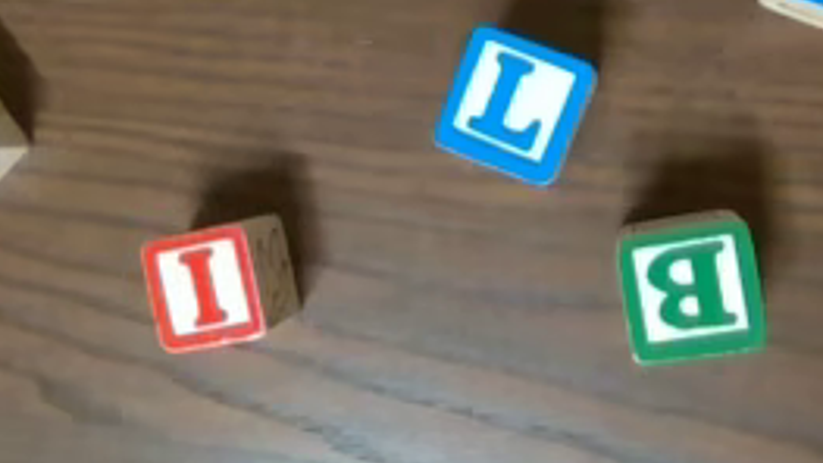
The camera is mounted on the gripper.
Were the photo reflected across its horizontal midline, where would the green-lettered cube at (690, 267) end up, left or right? Right.
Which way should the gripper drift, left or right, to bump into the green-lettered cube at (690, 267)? Right.
